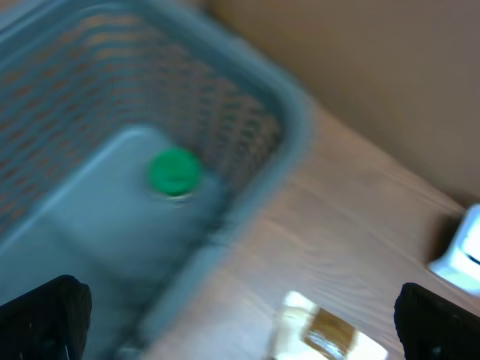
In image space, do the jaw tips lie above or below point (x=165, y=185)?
below
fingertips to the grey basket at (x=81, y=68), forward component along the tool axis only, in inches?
13 in
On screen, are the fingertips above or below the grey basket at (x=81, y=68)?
below
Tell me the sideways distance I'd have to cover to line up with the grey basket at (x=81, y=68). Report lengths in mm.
195 mm left
